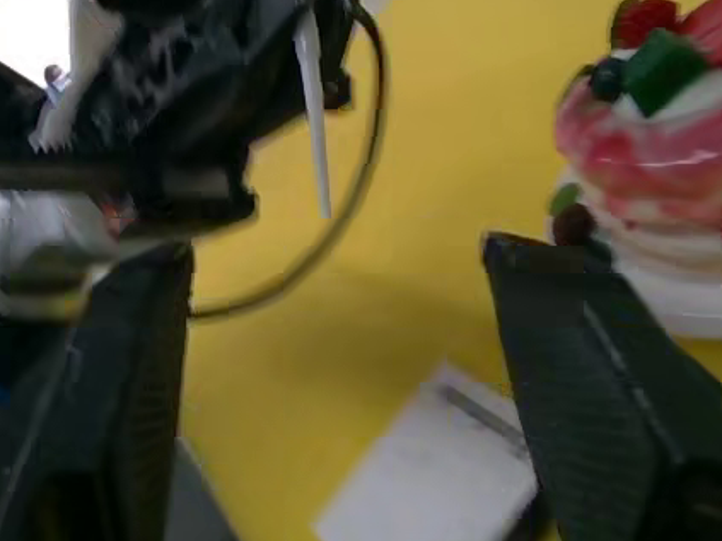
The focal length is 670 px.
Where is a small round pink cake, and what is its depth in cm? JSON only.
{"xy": [695, 135], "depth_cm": 19.8}
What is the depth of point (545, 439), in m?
0.082
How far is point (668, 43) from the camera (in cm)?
20.1
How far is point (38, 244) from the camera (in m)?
0.269
